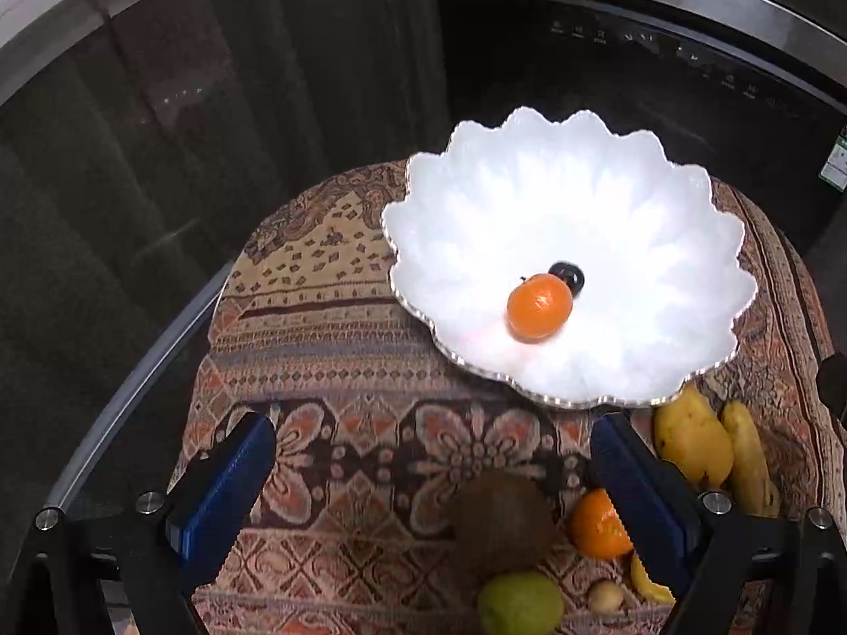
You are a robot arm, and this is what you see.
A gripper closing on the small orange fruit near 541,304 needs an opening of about 49 millimetres.
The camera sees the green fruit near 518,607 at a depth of 169 millimetres.
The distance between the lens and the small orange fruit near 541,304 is 270 millimetres.
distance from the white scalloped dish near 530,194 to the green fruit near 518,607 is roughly 323 millimetres
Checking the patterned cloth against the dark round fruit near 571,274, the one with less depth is the patterned cloth.
